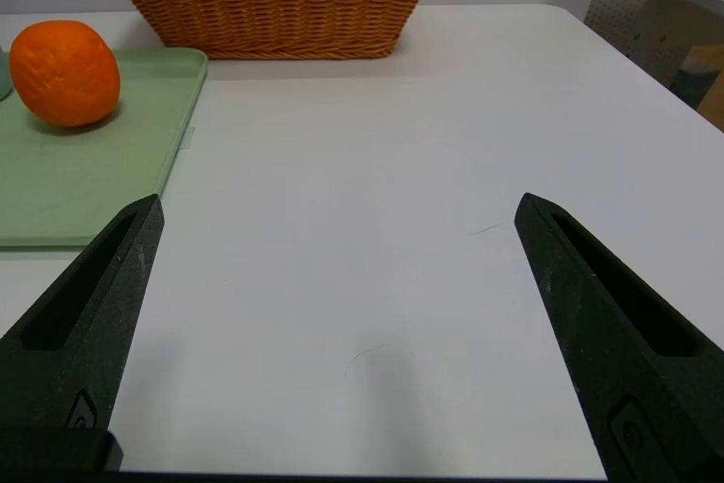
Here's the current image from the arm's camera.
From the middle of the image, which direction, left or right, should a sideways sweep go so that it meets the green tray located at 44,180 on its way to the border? Left
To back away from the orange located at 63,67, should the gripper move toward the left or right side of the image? Right
